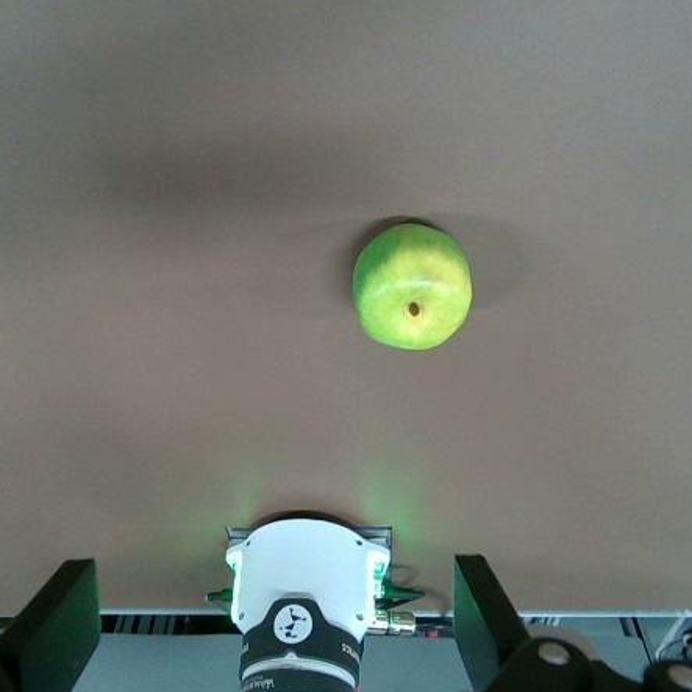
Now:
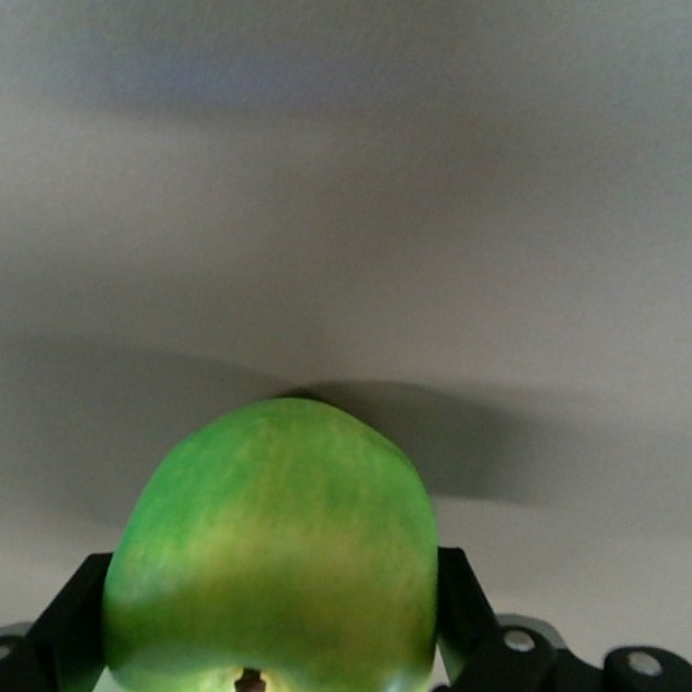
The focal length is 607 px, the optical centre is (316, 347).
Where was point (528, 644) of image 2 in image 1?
on the gripper
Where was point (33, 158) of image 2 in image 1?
[299, 155]
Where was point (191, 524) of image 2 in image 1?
[387, 262]
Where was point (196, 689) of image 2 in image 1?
[397, 313]
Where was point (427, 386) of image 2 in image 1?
[447, 215]
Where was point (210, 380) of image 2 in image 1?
[362, 231]
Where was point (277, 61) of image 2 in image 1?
[389, 111]
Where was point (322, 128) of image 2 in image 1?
[405, 130]
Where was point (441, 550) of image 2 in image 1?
on the gripper
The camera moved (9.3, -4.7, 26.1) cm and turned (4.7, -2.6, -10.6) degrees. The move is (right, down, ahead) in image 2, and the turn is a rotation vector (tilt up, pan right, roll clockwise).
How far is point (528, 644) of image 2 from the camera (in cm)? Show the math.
Same point in image 1: it moves with the camera, so can't triangulate
Estimated depth ≈ 10.6 cm
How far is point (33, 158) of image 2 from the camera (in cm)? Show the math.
Same point in image 1: (299, 155)
Lens distortion: small
With the camera's turn undone = (299, 155) rotated by (-4.7, 2.6, 10.6) degrees = (357, 211)
Disparity in x = 357 - 33 = 324 px
Pixels from centre = 357 - 316 = 41 px
Depth = (focal length · move right - pixels from centre · move ahead) / disparity = (607 · 9.3 - 41 · 26.1) / 324 = (5645.1 - 1070.1) / 324 = 4575 / 324 = 14.1 cm
